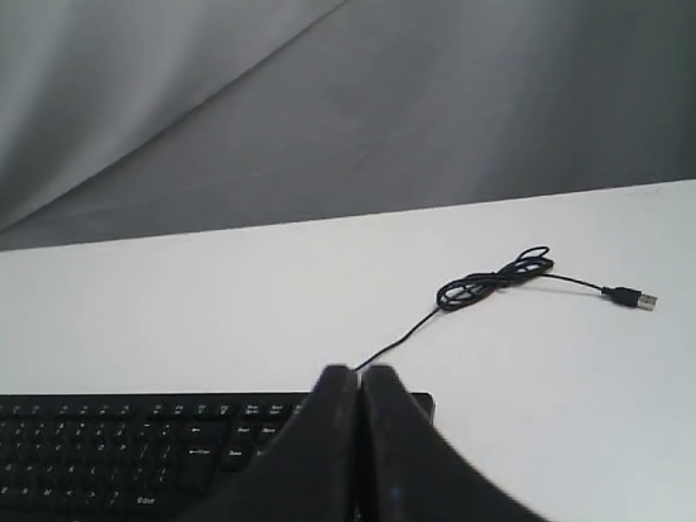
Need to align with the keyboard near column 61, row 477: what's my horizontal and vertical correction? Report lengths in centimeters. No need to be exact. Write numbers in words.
twenty-one centimetres left, twenty-two centimetres down
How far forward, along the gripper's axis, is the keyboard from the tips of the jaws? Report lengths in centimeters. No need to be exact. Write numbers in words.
twenty-seven centimetres
